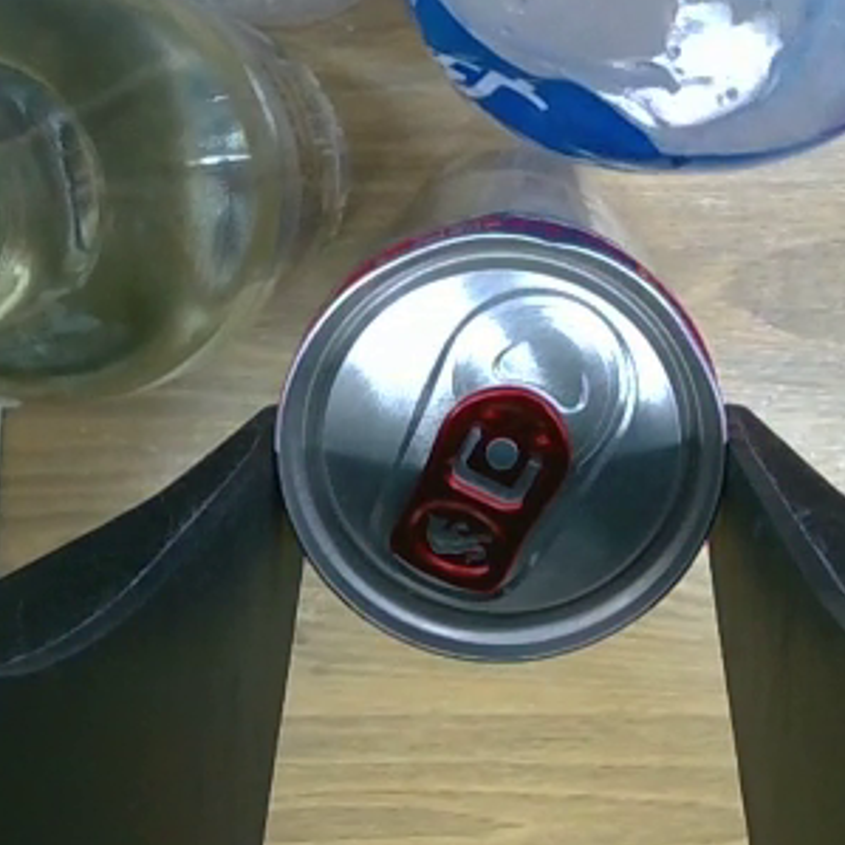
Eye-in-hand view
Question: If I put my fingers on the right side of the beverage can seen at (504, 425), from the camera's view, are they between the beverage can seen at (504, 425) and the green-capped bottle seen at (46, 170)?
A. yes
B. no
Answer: B

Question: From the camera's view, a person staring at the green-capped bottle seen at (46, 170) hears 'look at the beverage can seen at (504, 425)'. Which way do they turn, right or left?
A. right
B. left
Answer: A

